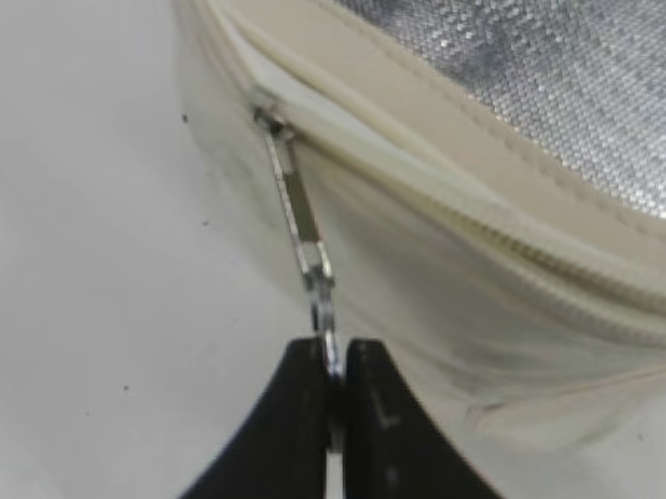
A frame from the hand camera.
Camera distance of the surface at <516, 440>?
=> 9.1 in
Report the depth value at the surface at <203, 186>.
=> 11.1 in
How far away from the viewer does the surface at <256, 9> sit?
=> 5.3 in
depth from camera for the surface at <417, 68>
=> 5.0 in
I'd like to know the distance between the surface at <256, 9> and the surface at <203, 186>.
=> 6.0 in
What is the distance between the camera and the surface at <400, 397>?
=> 3.9 in
